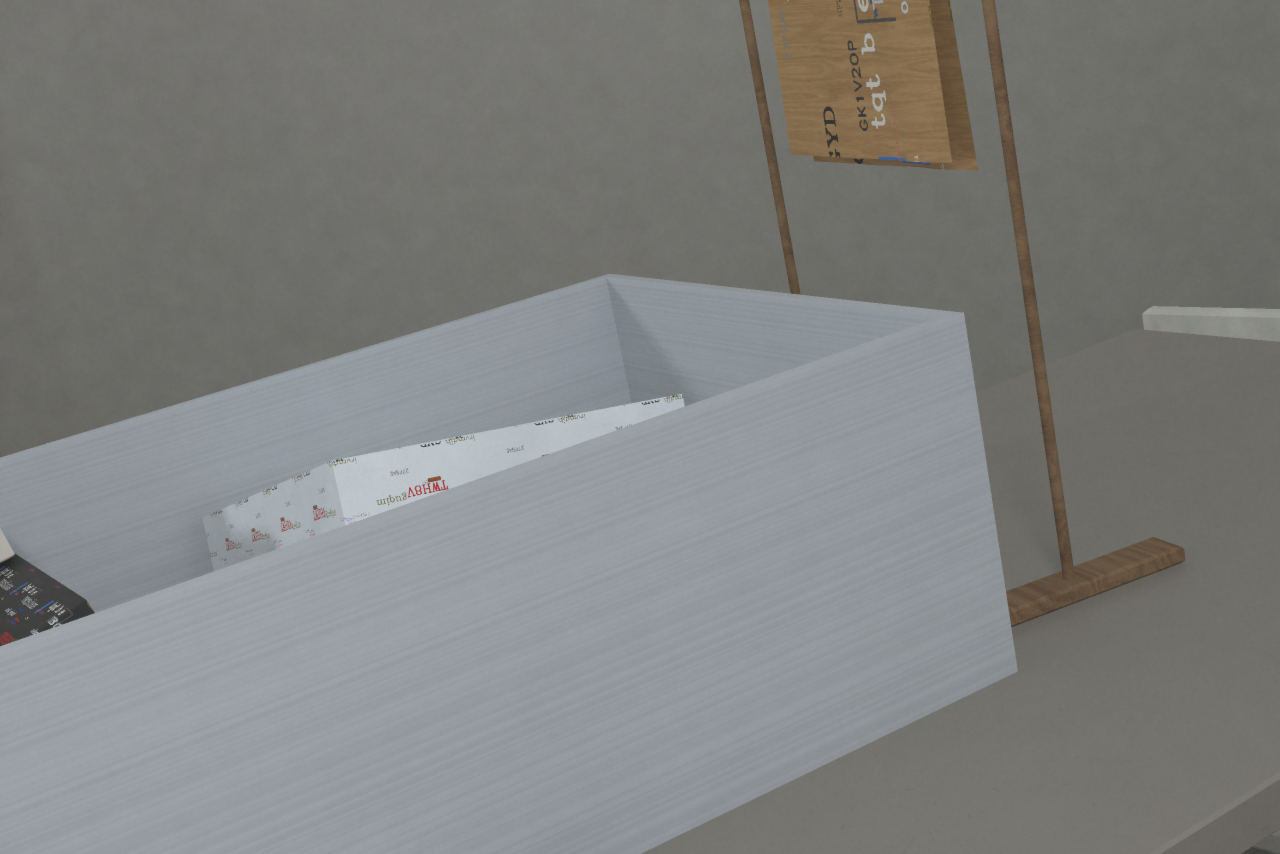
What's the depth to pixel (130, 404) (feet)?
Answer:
14.6
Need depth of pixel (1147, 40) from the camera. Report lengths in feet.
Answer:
13.4
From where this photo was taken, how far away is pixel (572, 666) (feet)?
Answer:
2.9
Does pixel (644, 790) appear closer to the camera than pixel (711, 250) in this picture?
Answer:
Yes.
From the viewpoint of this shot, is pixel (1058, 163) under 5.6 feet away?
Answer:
No.
